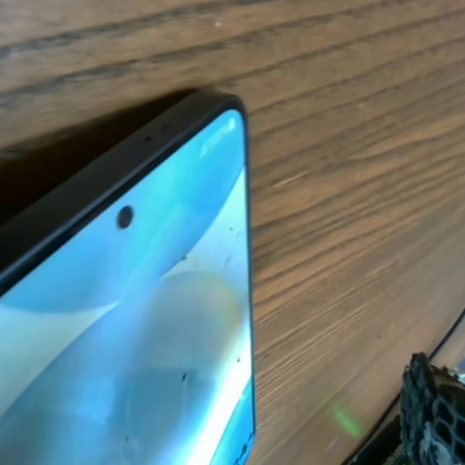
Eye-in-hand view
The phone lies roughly 0.039m from the fingertips.
